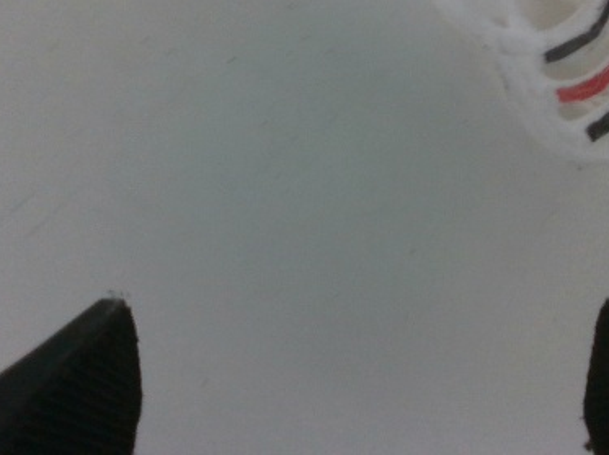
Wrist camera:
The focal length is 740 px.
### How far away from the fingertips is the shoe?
roughly 0.195 m

